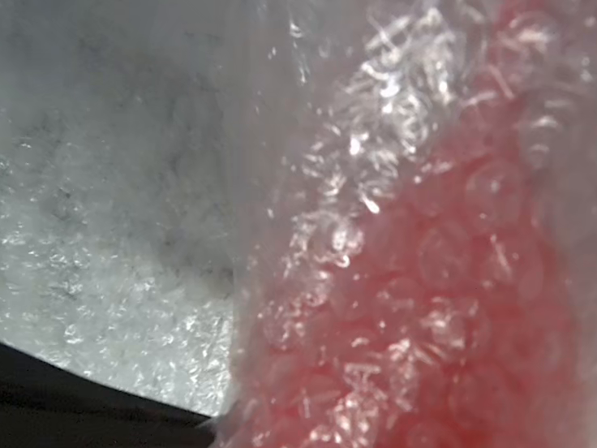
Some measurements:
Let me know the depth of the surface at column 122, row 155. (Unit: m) 0.233
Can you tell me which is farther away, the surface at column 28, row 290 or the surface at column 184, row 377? surface at column 28, row 290
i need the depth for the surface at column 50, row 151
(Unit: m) 0.253
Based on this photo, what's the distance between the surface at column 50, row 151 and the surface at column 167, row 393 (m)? 0.106
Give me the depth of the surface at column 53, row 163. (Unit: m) 0.252
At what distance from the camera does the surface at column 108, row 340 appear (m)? 0.241
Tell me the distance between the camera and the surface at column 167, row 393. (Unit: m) 0.226
